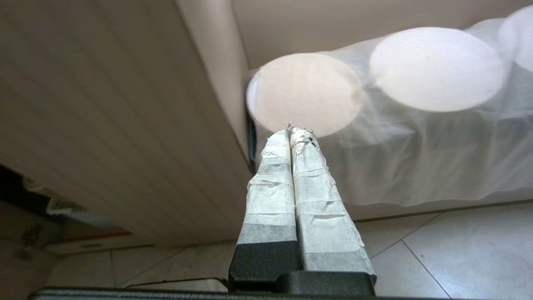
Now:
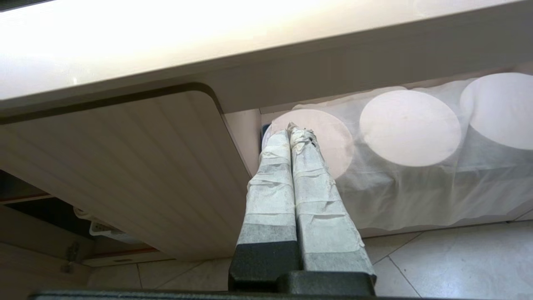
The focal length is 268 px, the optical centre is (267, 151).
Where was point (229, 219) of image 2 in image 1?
[205, 186]
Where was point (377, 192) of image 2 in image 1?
[393, 149]
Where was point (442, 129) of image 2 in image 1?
[477, 68]
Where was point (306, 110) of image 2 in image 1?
[303, 55]
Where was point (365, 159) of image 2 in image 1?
[378, 107]
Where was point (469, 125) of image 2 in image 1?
[513, 61]
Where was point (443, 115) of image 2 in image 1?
[477, 52]
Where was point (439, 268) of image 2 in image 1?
[464, 253]
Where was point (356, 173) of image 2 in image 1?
[367, 123]
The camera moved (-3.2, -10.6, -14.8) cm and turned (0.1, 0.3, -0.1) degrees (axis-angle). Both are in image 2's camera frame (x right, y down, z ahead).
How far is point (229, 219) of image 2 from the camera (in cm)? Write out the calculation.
Match in image 1: (205, 186)
Lens distortion: small
Without the rotation = (205, 186) rotated by (-0.1, -0.3, 0.1) degrees = (203, 186)
Parallax in y = 186 - 219 = -33 px
Pixels from centre = 186 - 151 = 35 px
Depth = (focal length * move down - pixels from centre * move ahead) / parallax = (268 * (-10.6) - 35 * (-14.8)) / (-33) = (-2840.8 - (-518)) / (-33) = -2322.8 / (-33) = 70.4 cm
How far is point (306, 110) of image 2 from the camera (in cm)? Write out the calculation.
Match in image 1: (303, 55)
Lens distortion: small
Without the rotation = (303, 55) rotated by (-0.1, -0.3, 0.1) degrees = (302, 56)
Parallax in y = 56 - 110 = -54 px
Pixels from centre = 56 - 151 = -95 px
Depth = (focal length * move down - pixels from centre * move ahead) / parallax = (268 * (-10.6) - (-95) * (-14.8)) / (-54) = (-2840.8 - 1406) / (-54) = -4246.8 / (-54) = 78.6 cm
